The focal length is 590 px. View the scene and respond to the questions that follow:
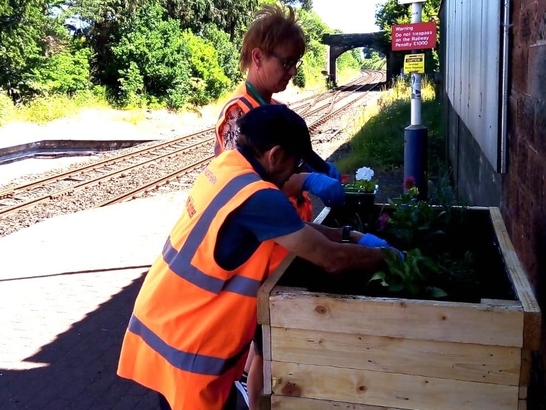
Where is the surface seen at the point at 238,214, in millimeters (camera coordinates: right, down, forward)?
(-113, 29, 1895)

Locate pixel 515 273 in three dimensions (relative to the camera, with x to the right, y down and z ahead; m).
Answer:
(0.78, 0.22, 1.92)

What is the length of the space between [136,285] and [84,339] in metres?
1.39

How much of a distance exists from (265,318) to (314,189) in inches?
27.4

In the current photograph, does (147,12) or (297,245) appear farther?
(147,12)

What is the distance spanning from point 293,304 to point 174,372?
22.0 inches

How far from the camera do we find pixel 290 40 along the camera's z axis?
2.83 metres

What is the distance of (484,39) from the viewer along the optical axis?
4548 mm

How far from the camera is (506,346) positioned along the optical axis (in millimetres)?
1604

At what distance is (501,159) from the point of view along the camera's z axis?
12.0 feet

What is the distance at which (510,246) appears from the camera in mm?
2218

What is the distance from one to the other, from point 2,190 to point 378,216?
37.6 feet

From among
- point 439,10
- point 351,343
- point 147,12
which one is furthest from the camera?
point 147,12

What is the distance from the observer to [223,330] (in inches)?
80.0

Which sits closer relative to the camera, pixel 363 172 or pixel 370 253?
pixel 370 253

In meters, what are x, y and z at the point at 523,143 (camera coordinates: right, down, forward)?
(1.31, -0.32, 3.11)

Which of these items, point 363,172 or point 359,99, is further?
point 359,99

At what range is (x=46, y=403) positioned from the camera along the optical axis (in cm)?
403

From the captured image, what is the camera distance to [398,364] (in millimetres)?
1721

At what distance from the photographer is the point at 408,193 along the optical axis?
282cm

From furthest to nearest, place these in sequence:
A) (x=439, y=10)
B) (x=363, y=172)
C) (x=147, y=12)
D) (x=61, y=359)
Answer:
(x=147, y=12) > (x=439, y=10) > (x=61, y=359) > (x=363, y=172)

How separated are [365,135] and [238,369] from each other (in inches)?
513

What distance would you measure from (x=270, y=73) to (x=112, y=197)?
362 inches
